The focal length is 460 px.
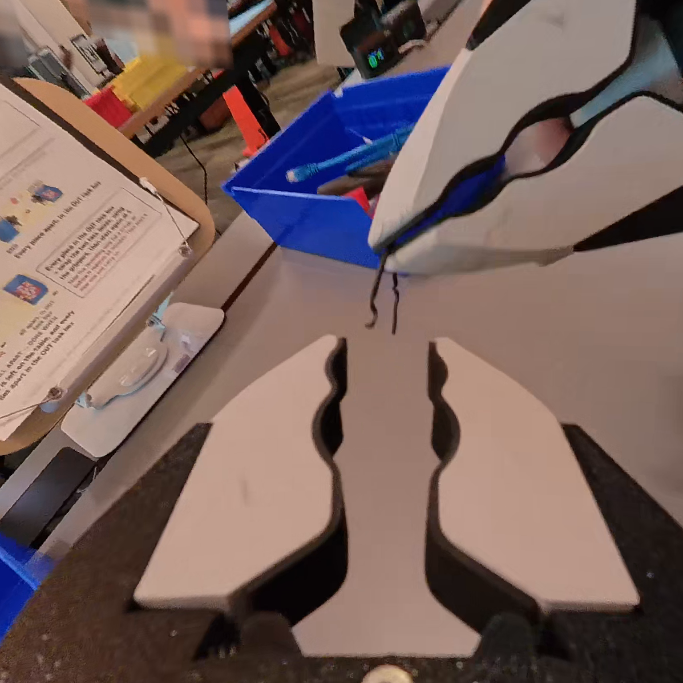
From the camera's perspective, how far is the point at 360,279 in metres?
0.517

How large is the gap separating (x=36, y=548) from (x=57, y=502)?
0.157 ft

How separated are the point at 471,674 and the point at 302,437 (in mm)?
51

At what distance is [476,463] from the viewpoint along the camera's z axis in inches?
3.13

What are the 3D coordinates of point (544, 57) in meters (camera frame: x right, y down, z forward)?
(0.053, -0.071, 0.120)

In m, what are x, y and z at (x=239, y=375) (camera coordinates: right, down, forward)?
(-0.106, 0.043, 0.507)

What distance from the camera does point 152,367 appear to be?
602mm

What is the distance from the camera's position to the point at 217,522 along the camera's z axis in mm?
72

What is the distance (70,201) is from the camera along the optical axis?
507mm

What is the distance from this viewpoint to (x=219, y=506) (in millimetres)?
75

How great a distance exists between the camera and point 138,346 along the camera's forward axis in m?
0.663

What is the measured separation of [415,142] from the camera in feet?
0.435

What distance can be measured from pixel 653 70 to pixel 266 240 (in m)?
0.612

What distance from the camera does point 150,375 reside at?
1.951ft

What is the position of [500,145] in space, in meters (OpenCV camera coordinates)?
(0.043, -0.051, 0.125)
